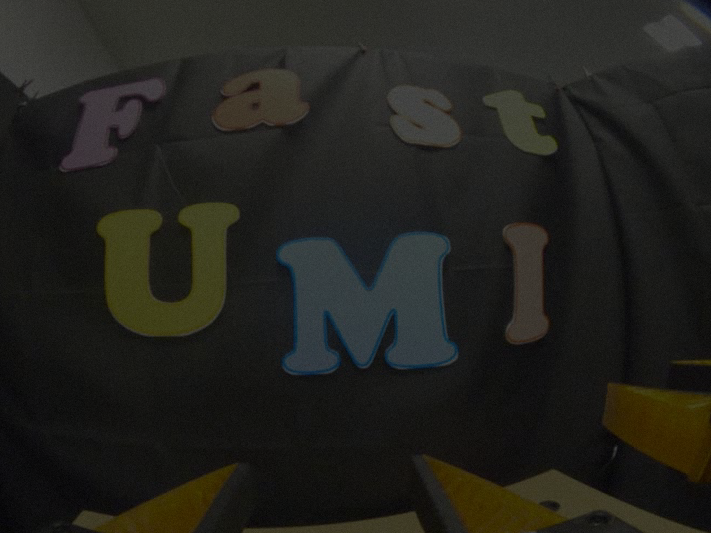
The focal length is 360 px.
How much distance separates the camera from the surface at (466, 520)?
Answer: approx. 7.5 centimetres
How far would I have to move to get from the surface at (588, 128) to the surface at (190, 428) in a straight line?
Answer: approx. 167.7 centimetres
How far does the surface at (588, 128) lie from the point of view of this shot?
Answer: approx. 99.4 centimetres
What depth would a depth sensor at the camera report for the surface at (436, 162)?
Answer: approx. 83.9 centimetres
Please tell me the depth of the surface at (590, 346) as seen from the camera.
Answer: approx. 79.1 centimetres
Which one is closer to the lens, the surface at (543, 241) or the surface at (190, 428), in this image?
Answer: the surface at (190, 428)
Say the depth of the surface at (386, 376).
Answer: approx. 72.5 centimetres
